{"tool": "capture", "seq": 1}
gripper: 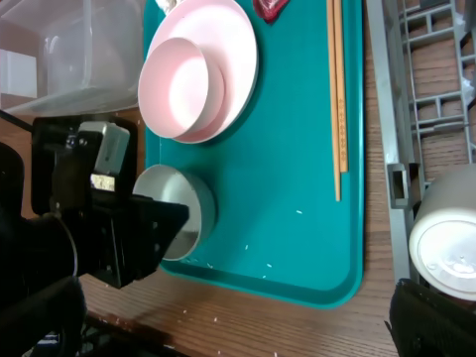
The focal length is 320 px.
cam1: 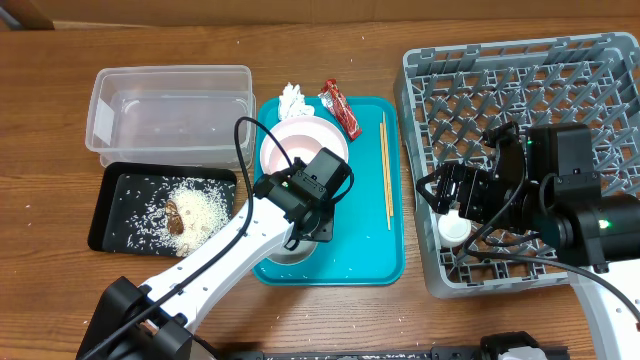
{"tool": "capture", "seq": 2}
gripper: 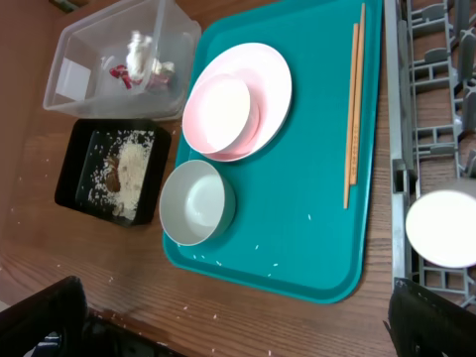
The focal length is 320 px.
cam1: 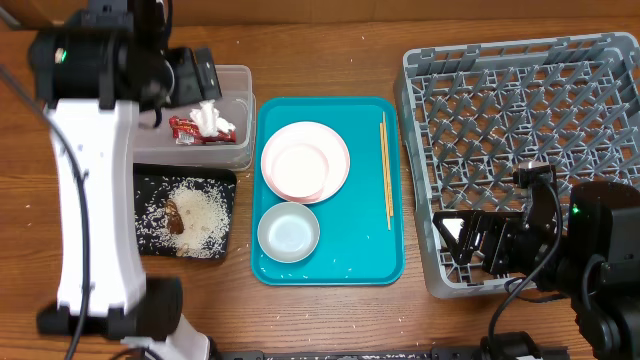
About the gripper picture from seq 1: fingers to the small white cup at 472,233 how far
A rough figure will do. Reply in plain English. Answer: Around 150 millimeters to the small white cup at 472,233.
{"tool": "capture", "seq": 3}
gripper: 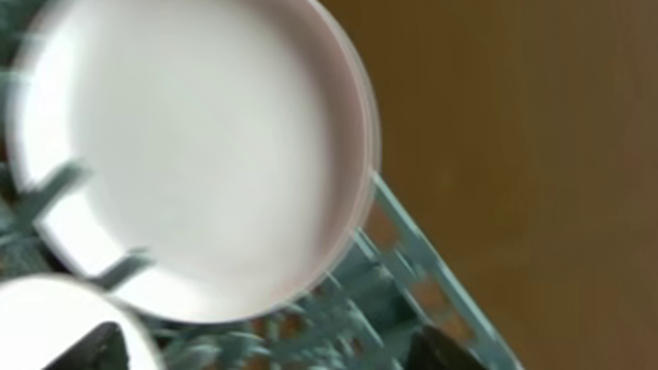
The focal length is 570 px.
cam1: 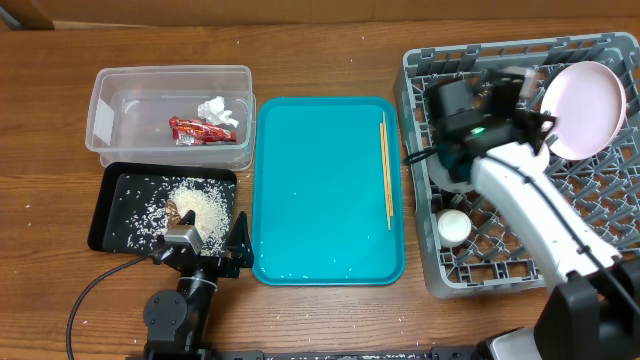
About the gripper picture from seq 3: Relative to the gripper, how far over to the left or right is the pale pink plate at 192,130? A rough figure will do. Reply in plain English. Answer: Maybe 44 millimeters left.
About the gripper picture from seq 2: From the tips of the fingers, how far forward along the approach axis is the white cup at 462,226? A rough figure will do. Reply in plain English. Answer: Around 116 millimeters to go.
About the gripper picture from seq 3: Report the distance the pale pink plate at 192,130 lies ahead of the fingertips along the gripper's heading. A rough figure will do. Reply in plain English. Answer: Close to 236 millimeters.
